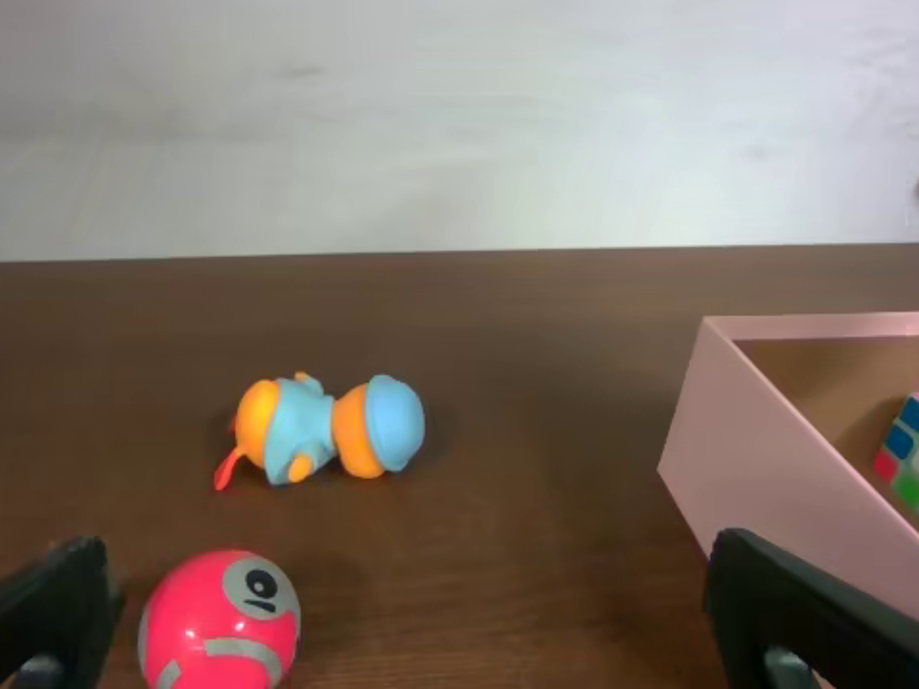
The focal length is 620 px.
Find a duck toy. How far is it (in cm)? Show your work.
Pixel: (297, 427)
Edge pixels: (233, 433), (424, 421)
Size in pixels = sqrt((424 - 233)^2 + (433 - 421)^2) = 191 px
Real size: about 10.5 cm
Depth = focal length * real size / size in pixels = 620 * 10.5 / 191 = 34.1 cm
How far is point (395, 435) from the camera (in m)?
0.333
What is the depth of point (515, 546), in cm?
31.3
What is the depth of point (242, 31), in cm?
51.8
